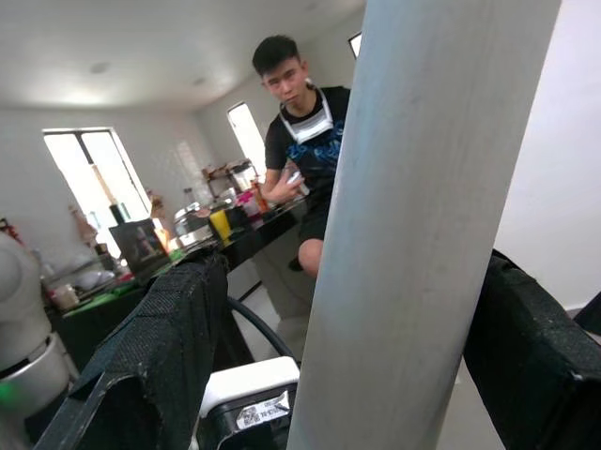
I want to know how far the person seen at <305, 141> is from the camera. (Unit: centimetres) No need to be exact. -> 126
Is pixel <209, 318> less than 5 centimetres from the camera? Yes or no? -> No
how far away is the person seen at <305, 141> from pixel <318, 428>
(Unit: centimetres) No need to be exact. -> 121
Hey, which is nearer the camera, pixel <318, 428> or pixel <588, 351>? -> pixel <588, 351>
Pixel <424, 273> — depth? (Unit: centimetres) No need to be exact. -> 7
